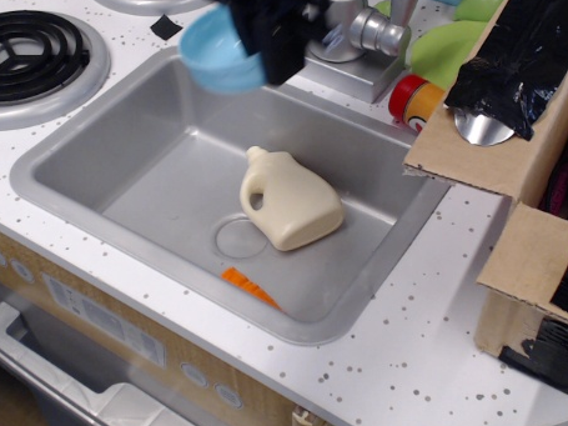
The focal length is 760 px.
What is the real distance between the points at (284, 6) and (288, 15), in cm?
0.6
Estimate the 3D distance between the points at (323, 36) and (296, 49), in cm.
5.1
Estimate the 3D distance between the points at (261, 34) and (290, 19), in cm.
1.9
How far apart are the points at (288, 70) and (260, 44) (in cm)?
2.9
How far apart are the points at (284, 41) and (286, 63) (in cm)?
2.5
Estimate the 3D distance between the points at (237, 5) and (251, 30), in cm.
1.7
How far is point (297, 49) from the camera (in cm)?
44.0
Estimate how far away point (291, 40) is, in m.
0.43
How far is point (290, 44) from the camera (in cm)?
43.3
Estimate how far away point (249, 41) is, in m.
0.43
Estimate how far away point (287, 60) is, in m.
0.44
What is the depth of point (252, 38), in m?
0.43
